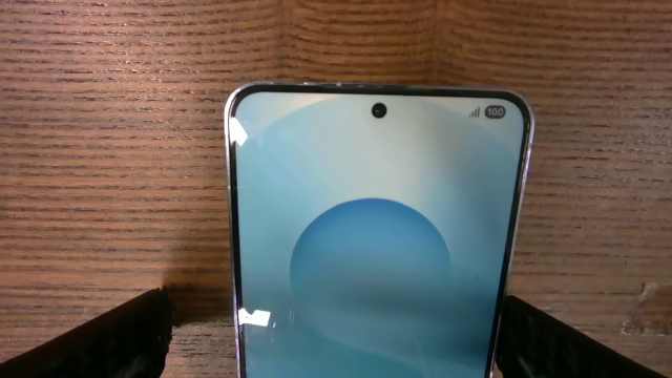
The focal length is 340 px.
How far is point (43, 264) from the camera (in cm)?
9.6
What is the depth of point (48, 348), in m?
0.06
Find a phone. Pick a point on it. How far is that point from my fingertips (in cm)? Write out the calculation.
Where the fingertips would meet: pixel (333, 310), depth ≈ 9.5 cm
Phone: pixel (379, 168), depth ≈ 8.3 cm
Forward = object depth - fingertip depth = 8.3 - 9.5 = -1.2 cm
Right of the fingertips ≈ 1.1 cm
Down from the fingertips ≈ -3.9 cm
Distance = √(forward² + right² + down²) = √((-1.2)² + 1.1² + (-3.9)²) = 4.2 cm
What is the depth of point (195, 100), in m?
0.09
